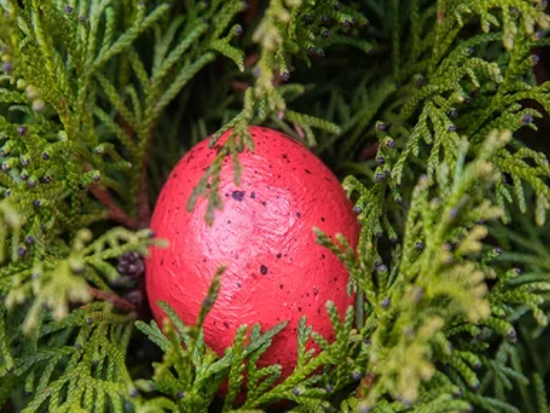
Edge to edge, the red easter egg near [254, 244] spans 1.8in.
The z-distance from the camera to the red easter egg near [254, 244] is 10.0in.
